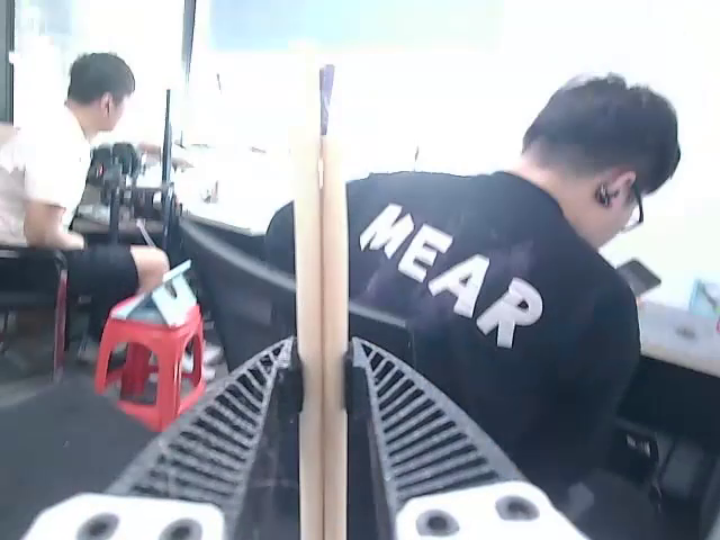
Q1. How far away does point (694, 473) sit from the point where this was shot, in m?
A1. 1.343

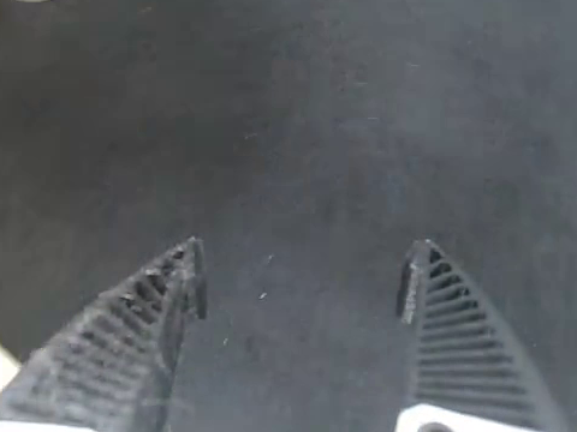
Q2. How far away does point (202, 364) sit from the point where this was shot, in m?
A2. 0.214

